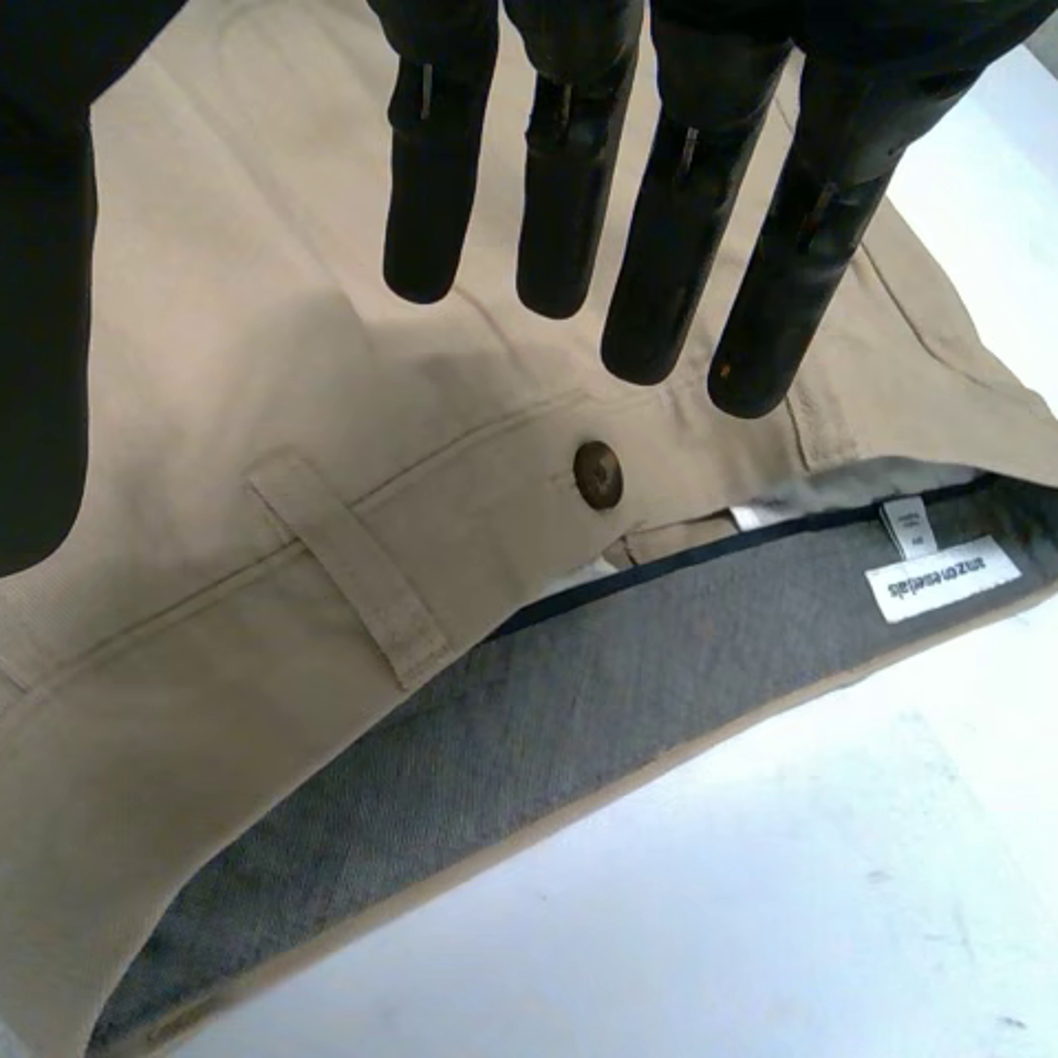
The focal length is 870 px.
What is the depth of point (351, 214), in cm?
24.1
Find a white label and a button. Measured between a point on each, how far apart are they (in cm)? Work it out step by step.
White label: at (918, 585), depth ~ 27.2 cm
Button: at (598, 474), depth ~ 22.4 cm
Gap in the image plane ~ 11.5 cm
Depth gap = 27.2 - 22.4 = 4.8 cm
Distance = sqrt(gap in the image plane**2 + depth gap**2) = sqrt(11.5**2 + 4.8**2) = 12.5 cm
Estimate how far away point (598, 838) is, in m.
0.190
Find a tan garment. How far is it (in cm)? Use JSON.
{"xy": [333, 490], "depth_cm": 18.6}
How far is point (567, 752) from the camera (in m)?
0.194
